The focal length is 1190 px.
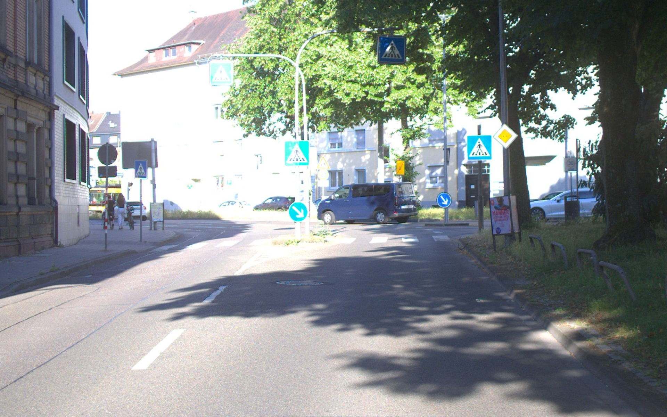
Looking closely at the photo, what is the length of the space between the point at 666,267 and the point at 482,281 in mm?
4150

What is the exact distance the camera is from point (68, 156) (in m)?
35.4

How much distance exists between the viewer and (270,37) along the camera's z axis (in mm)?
66723

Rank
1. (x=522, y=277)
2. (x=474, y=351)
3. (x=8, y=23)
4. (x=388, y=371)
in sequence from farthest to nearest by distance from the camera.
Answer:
(x=8, y=23) > (x=522, y=277) > (x=474, y=351) > (x=388, y=371)

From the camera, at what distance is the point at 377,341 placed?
1222 cm

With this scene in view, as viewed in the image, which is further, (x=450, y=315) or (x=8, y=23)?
(x=8, y=23)

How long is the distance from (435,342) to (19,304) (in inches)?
305

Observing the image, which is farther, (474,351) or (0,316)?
(0,316)

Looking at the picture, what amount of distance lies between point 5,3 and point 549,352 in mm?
21100

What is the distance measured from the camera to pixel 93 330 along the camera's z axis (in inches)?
526

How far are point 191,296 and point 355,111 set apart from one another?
183 ft

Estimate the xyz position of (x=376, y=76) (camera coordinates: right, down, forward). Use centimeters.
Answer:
(225, -630, 5935)

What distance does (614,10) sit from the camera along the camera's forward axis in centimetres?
2075

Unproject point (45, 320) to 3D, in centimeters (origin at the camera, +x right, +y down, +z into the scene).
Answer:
(-351, 142, 1461)

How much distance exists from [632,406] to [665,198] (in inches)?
696

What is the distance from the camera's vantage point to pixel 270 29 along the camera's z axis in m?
66.0

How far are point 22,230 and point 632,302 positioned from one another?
19.4 m

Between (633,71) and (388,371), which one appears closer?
(388,371)

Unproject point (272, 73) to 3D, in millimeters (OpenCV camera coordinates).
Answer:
(-3363, -7463, 68247)

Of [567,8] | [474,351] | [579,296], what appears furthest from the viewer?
[567,8]

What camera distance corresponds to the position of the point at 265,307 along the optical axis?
15.5 m

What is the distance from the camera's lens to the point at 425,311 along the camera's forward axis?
607 inches

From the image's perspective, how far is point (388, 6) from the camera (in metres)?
31.4
